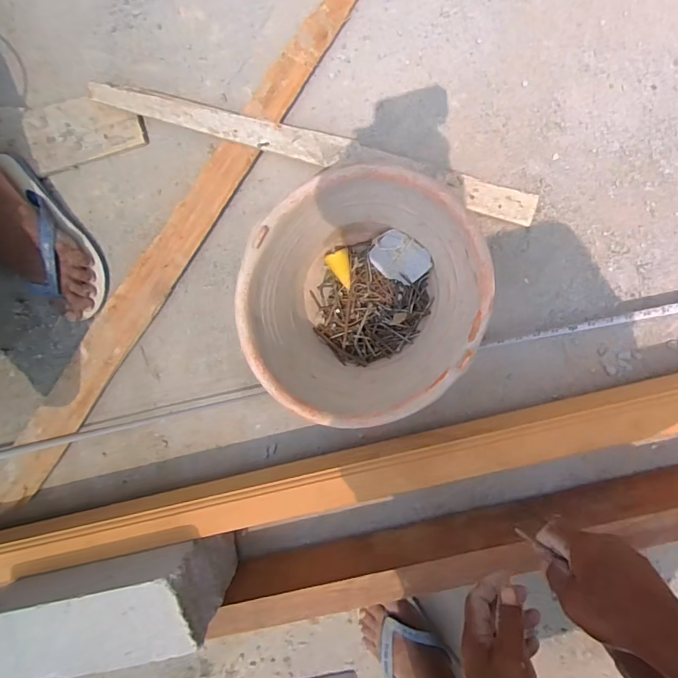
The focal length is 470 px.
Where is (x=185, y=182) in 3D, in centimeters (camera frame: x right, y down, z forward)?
(-22.7, -23.5, 70.9)

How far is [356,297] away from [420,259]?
109mm

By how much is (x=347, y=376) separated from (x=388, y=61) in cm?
44.8

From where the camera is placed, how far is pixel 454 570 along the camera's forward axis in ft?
2.075

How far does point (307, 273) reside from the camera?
0.693 m

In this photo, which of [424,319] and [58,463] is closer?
[424,319]

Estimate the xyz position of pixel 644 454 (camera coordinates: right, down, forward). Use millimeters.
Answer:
(457, 172, 691)

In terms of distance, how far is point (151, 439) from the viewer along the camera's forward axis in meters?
0.778

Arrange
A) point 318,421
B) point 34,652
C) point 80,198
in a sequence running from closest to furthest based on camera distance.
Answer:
point 318,421 → point 34,652 → point 80,198

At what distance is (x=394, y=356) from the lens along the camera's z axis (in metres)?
0.689

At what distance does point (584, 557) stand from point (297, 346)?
39.7 centimetres

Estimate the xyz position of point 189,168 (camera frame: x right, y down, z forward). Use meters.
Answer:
(-0.223, -0.257, 0.712)

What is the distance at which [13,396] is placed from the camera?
81.3 cm

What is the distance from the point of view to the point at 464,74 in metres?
0.652

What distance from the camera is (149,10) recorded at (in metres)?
0.682

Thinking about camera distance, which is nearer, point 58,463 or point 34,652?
point 34,652

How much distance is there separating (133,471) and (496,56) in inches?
33.12

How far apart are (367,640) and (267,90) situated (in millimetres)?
841

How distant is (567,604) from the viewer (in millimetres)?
369

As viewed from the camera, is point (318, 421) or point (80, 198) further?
point (80, 198)

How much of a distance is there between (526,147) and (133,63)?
1.882 feet

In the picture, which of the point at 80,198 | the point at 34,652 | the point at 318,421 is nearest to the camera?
the point at 318,421

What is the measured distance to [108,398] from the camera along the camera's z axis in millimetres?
755
